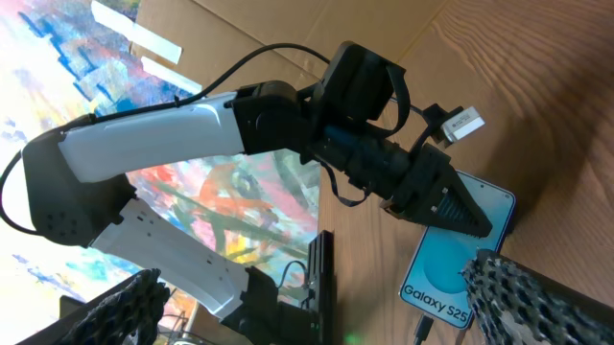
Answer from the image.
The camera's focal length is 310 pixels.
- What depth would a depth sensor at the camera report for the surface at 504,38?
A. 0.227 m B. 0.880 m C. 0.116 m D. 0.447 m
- D
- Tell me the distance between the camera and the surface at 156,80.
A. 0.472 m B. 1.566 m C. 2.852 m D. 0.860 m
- D
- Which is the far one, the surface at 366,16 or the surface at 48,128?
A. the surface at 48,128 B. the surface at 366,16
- A
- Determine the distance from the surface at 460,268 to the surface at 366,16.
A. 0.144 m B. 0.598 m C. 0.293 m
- B
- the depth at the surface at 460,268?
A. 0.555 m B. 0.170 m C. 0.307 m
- C
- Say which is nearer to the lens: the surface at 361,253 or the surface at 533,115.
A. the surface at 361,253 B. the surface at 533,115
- B
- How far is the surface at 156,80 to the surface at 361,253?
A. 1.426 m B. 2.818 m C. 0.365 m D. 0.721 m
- D
